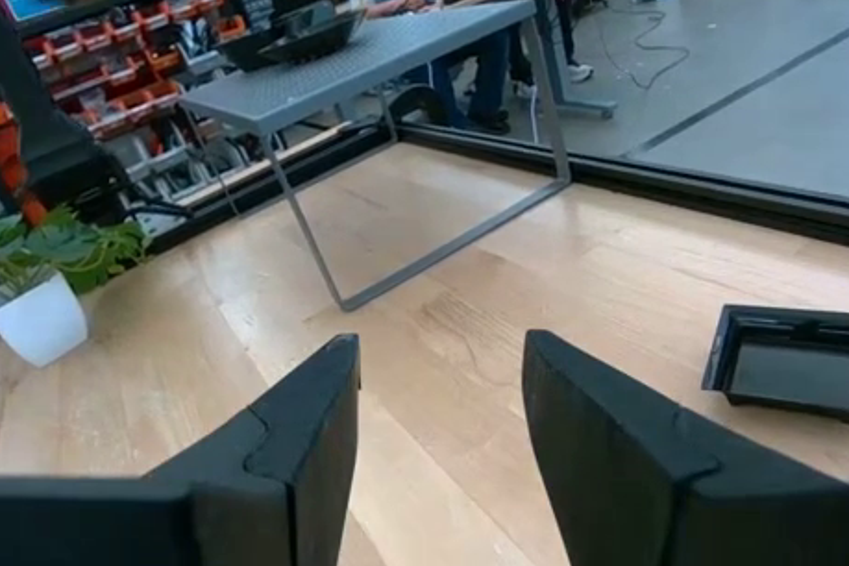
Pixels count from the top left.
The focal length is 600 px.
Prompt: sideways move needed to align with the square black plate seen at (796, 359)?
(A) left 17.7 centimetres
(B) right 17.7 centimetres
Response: (B) right 17.7 centimetres

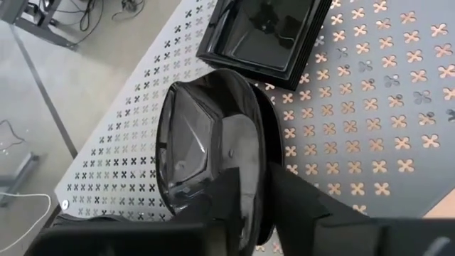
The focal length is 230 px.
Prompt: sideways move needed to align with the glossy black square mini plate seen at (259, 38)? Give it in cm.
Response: right 0.8 centimetres

